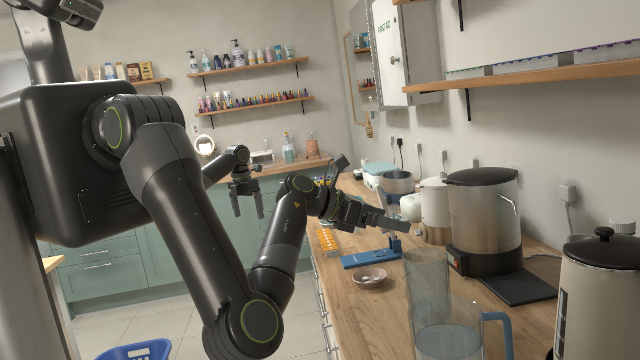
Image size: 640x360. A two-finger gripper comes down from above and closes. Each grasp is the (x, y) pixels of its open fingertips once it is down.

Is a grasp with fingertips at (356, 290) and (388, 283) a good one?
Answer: Yes

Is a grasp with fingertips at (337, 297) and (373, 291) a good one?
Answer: No

